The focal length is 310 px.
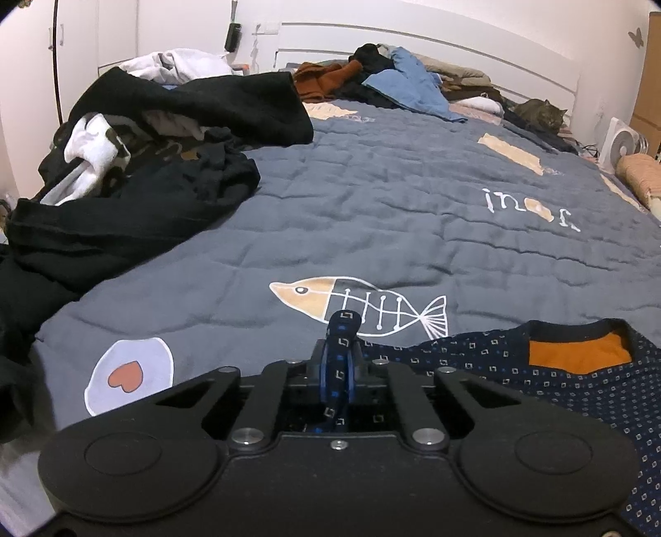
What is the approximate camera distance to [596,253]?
36.3cm

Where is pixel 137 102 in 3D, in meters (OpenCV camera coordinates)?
(-0.285, -0.240, 0.318)

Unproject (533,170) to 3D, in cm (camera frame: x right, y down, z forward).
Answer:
(48.5, -25.4, 63.1)

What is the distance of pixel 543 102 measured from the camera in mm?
1040

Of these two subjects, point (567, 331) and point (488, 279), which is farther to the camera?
point (488, 279)

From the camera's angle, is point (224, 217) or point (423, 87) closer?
point (224, 217)

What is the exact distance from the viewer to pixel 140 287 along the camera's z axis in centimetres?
21.6

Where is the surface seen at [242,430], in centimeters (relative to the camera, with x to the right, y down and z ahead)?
(-2.2, 3.7, 6.2)

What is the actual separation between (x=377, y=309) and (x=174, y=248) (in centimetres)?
18.9

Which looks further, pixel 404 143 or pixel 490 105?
pixel 490 105

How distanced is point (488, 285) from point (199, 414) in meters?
0.273

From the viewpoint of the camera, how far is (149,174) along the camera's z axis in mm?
311

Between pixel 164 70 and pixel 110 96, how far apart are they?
62.1 centimetres

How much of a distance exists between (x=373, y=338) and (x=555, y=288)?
22.7 centimetres

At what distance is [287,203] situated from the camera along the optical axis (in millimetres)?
328

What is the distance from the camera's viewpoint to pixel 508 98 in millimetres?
1311

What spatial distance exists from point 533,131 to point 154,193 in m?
1.373

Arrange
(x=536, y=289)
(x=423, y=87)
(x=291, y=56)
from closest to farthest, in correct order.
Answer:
1. (x=536, y=289)
2. (x=423, y=87)
3. (x=291, y=56)

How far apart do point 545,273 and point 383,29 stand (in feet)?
5.217

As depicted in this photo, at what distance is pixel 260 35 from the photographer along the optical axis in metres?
1.385

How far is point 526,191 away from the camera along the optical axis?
1.573 ft

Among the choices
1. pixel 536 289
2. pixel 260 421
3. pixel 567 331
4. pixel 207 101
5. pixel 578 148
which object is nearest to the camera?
pixel 260 421

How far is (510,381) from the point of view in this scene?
0.589 ft
